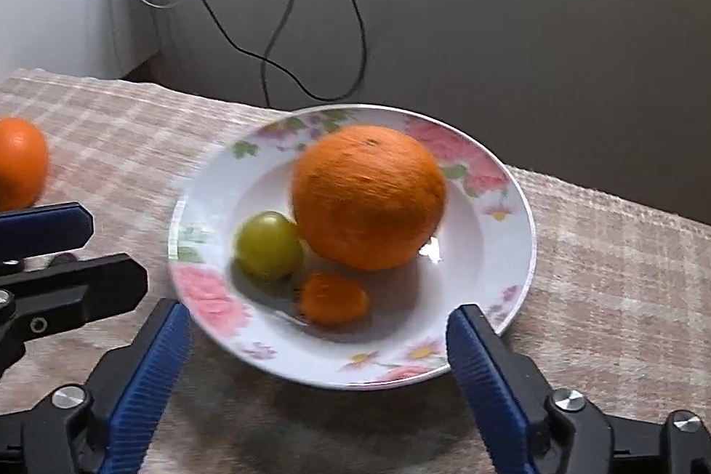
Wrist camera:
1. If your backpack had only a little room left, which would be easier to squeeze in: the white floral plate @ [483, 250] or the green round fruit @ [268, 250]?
the green round fruit
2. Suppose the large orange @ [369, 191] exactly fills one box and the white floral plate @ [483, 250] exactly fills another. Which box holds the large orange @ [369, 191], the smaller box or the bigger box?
the smaller box
